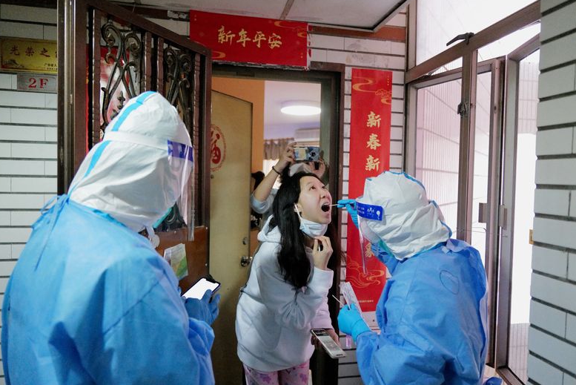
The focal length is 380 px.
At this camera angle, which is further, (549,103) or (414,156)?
(414,156)

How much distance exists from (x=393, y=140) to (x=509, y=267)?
1.22 meters

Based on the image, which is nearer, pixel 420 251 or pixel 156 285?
pixel 156 285

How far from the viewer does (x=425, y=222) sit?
150cm

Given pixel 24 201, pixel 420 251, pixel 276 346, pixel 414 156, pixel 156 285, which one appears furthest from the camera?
pixel 414 156

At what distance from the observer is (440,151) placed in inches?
124

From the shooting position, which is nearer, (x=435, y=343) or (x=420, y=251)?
(x=435, y=343)

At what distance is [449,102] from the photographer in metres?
2.98

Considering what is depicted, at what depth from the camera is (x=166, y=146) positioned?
3.68ft

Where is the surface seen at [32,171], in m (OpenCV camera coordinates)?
(-1.60, -0.13, 2.38)

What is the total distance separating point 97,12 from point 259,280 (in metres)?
1.40

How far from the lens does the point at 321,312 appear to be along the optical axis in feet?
7.28

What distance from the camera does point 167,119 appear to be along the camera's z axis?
3.78 feet

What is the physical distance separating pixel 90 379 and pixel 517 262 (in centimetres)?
227

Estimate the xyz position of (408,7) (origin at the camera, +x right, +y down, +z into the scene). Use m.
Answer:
(0.92, -1.41, 2.91)

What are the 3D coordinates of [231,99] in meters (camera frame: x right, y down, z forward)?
(-0.48, -0.80, 3.24)

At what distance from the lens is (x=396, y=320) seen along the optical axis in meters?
1.36

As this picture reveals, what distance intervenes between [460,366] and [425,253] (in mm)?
402

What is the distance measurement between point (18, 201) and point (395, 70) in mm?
2759

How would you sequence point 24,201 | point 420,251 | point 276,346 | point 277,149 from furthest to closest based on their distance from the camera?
point 277,149, point 24,201, point 276,346, point 420,251

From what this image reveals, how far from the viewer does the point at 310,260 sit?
2096 millimetres

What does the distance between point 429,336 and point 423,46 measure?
234 cm

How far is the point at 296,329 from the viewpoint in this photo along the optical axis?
203cm
